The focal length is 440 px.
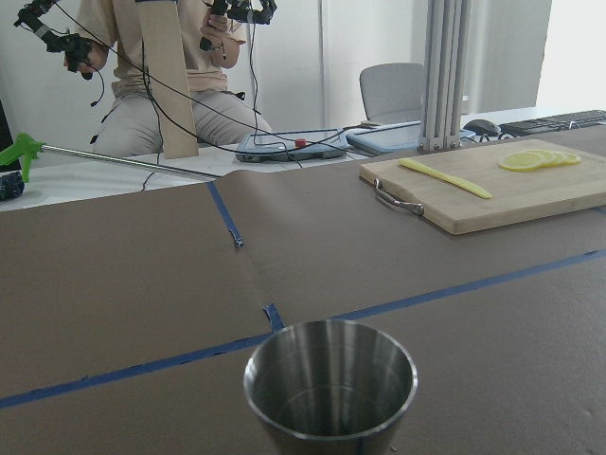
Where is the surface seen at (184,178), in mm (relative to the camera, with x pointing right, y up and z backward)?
(-274, 118, -1013)

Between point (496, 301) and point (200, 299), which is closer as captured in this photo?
point (496, 301)

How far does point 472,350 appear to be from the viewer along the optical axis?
29.9cm

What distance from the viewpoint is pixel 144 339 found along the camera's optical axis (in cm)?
32.8

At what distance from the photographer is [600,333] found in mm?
307

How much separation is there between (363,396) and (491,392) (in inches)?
6.31

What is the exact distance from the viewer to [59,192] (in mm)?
998

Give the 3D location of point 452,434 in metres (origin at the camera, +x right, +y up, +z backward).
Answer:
(0.081, -0.111, -0.239)

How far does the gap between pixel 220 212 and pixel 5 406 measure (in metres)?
0.318

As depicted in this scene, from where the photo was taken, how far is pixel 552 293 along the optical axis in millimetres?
354

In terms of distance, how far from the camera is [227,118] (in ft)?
5.008

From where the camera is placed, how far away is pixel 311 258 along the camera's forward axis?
0.430 metres

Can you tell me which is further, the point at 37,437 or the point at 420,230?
the point at 420,230

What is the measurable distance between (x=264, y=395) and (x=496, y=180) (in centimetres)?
50.8

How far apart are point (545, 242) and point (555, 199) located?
0.278ft

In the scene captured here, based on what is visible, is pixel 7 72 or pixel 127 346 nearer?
pixel 127 346

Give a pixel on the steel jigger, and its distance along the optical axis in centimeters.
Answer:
(329, 383), 14.7 centimeters

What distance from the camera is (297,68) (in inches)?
101.46
